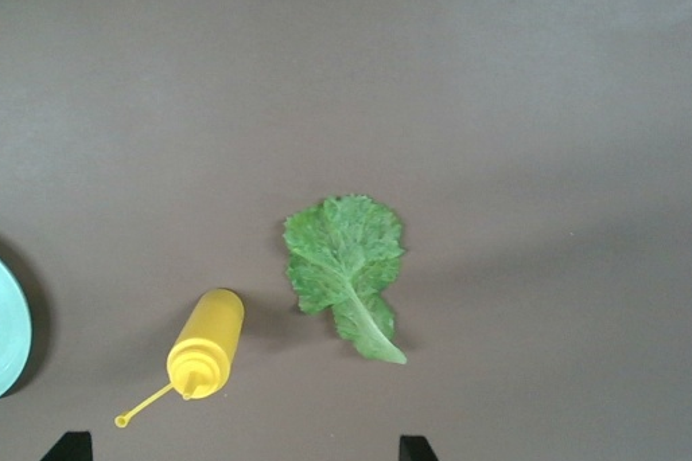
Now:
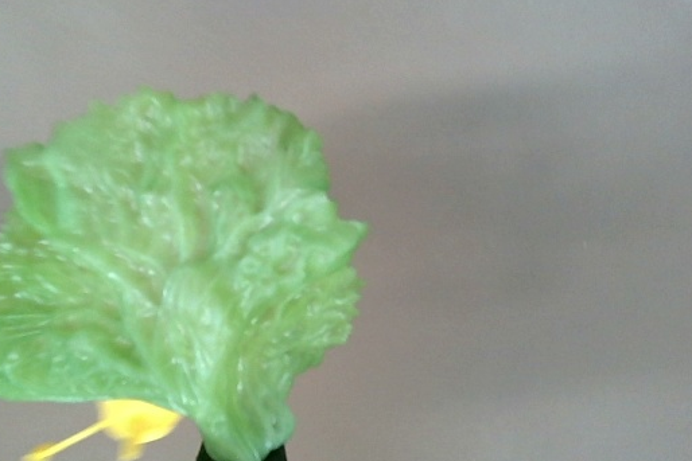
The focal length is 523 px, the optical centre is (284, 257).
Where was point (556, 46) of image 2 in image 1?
[505, 76]
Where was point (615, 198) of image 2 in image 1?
[587, 191]
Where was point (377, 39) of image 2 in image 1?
[361, 90]
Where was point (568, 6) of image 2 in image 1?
[508, 45]
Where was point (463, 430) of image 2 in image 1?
[494, 419]
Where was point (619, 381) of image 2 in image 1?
[636, 361]
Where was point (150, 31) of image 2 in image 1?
[193, 106]
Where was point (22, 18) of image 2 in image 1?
[106, 109]
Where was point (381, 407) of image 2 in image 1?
[413, 399]
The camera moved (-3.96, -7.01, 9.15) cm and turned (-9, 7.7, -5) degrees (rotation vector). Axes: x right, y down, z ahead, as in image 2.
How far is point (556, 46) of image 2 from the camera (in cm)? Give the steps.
In image 1: (505, 76)
Lens distortion: small
Without the rotation = (505, 76) rotated by (9, -7.7, 5) degrees = (456, 8)
Parallax in x = 456 − 556 = -100 px
Pixels from centre = 456 − 284 = 172 px
Depth = (focal length × move right − pixels from centre × move ahead) ÷ parallax = (523 × (-3.96) − 172 × 9.15) ÷ (-100) = (-2071.08 − 1573.8) ÷ (-100) = -3644.88 ÷ (-100) = 36.4 cm
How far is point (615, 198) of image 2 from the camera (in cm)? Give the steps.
In image 1: (587, 191)
Lens distortion: small
Without the rotation = (587, 191) rotated by (9, -7.7, 5) degrees = (514, 136)
Parallax in x = 514 − 615 = -101 px
Pixels from centre = 514 − 284 = 230 px
Depth = (focal length × move right − pixels from centre × move ahead) ÷ parallax = (523 × (-3.96) − 230 × 9.15) ÷ (-101) = (-2071.08 − 2104.5) ÷ (-101) = -4175.58 ÷ (-101) = 41.3 cm
